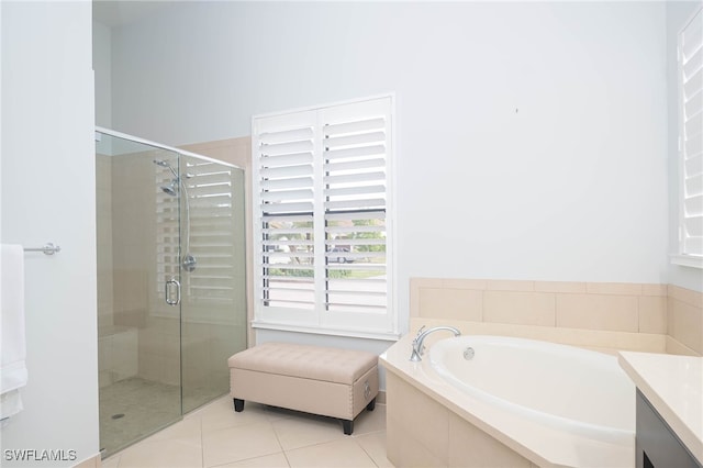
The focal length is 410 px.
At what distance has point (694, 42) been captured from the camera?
1851 mm

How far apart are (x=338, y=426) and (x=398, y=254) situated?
44.6 inches

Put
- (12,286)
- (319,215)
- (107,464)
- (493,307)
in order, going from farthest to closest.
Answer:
1. (319,215)
2. (493,307)
3. (107,464)
4. (12,286)

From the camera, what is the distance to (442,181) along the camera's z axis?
2652mm

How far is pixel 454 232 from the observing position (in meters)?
2.63

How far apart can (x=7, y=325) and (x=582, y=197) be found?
9.19 feet

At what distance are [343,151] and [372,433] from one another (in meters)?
1.83

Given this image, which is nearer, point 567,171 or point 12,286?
point 12,286

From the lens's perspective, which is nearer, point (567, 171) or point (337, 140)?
point (567, 171)

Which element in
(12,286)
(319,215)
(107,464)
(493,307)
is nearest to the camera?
(12,286)

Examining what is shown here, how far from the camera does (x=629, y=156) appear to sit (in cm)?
225

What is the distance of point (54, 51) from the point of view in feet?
6.07

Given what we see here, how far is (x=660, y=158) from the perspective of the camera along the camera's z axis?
221 centimetres

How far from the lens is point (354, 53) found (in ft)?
9.50

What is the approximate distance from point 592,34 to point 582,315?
1588mm

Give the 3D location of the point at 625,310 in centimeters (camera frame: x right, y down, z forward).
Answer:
(151, 42, 226)

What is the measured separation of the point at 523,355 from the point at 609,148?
124 centimetres

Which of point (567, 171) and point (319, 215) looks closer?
point (567, 171)

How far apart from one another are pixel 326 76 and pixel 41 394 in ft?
8.13

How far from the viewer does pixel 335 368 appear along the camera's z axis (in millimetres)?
2422

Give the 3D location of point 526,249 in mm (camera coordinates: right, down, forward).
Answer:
(1048, 95, 2463)

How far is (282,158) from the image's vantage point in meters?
3.12

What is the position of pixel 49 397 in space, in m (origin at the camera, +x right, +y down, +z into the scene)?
(-1.32, 0.71, 1.80)
